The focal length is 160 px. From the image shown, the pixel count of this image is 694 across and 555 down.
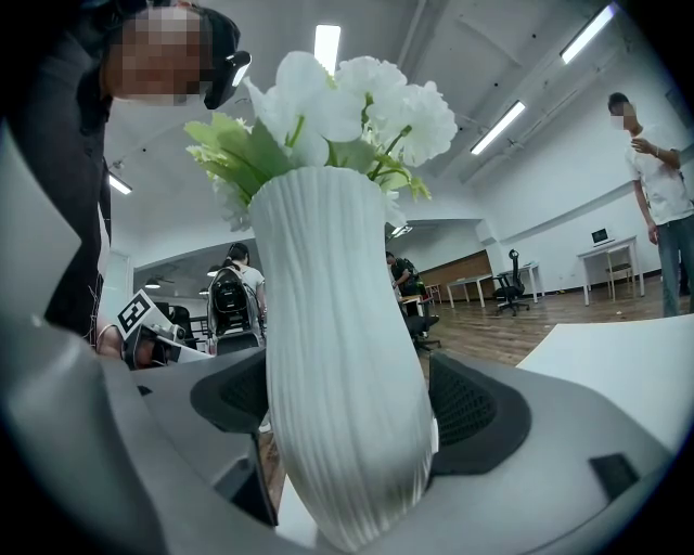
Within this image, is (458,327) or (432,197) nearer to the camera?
(458,327)

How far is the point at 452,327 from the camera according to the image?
2644mm

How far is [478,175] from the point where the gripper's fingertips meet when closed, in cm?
502.1

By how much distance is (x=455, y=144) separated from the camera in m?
2.444

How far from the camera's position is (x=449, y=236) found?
15.609 ft

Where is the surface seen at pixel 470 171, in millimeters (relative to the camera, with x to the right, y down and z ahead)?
(2991, -2466, 3041)

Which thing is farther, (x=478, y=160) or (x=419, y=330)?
(x=478, y=160)

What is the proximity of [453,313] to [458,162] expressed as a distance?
3.609m

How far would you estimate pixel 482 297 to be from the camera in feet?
10.958

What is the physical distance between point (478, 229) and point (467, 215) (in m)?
0.646

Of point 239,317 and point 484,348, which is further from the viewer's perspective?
point 484,348

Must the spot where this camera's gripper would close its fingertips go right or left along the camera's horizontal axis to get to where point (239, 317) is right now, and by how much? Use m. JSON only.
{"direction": "left", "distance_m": 0.794}

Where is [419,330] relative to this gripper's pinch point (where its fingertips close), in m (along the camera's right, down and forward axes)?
(0.855, 0.619, 1.671)

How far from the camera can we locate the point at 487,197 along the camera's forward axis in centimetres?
311.9

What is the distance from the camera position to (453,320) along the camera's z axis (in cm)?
310.8

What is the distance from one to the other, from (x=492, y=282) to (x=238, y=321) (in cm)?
535.1

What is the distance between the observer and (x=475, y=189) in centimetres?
338.6

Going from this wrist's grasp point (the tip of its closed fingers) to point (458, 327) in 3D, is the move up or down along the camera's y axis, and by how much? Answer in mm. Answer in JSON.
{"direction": "down", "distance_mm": 942}

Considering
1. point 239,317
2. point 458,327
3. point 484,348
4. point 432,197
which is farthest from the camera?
point 432,197

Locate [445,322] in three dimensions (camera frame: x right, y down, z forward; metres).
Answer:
(2.126, 1.073, 3.158)

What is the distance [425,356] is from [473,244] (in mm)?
3816

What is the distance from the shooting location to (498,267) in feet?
10.679

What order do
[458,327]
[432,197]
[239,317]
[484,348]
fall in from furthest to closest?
[432,197] > [458,327] > [484,348] > [239,317]

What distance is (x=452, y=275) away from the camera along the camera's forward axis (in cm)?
505.4

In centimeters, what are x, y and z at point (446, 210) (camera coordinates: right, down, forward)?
(225.5, -141.8, 325.9)

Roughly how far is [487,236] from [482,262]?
84.4cm

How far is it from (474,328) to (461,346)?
2.382 ft
